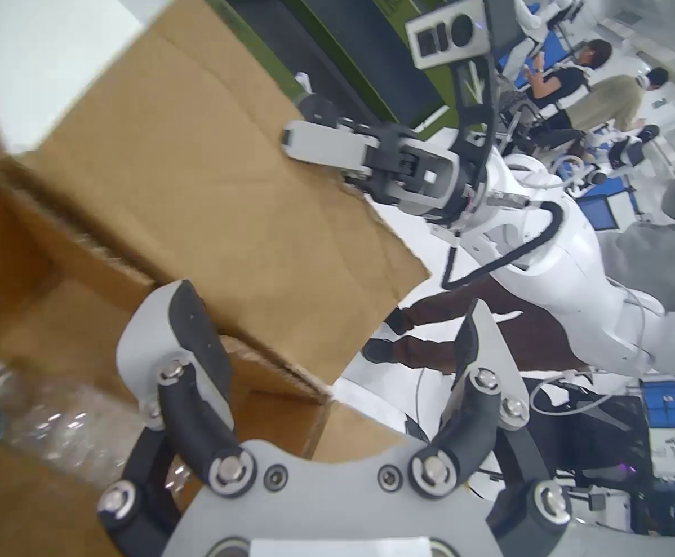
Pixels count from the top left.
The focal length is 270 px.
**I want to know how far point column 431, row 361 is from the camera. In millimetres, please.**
I'd say 1040 millimetres.

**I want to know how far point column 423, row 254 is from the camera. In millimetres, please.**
I'd say 1746 millimetres.

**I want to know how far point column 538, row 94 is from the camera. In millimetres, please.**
I'd say 2446 millimetres.

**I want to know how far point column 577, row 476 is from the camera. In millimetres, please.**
I'd say 1226 millimetres.

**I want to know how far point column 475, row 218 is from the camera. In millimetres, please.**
I'd say 240 millimetres.

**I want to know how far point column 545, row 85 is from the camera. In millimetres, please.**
I'd say 2349 millimetres.

